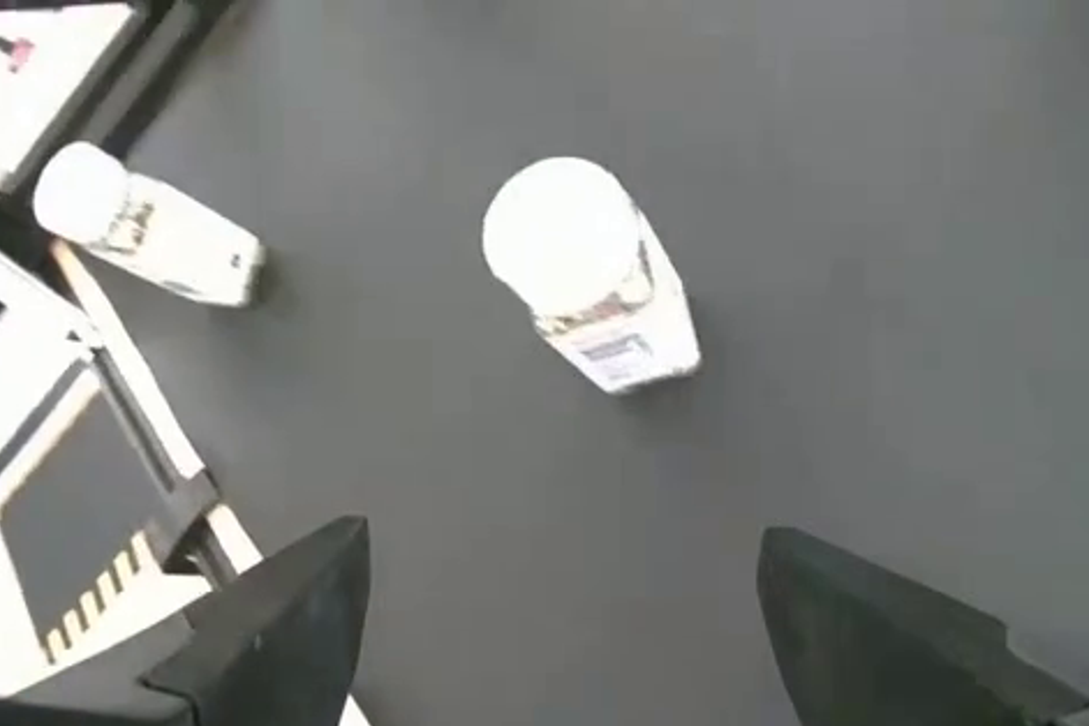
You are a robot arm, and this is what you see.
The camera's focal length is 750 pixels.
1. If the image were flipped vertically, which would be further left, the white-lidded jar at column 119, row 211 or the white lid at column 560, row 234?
The white-lidded jar.
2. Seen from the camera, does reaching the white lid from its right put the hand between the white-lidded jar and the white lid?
No.
